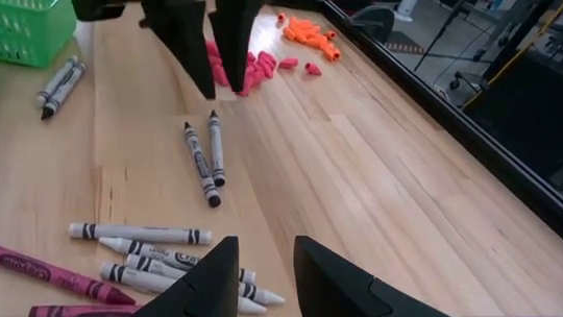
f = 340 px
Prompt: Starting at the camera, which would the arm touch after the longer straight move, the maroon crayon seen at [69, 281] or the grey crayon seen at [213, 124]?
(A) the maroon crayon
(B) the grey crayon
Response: (B)

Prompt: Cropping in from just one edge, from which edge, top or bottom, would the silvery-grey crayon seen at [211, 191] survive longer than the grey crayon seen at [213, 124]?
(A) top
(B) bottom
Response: (A)

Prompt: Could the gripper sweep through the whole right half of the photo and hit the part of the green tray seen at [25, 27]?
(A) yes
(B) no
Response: (B)

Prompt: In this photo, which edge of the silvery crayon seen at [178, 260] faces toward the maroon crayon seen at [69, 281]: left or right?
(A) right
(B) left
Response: (B)

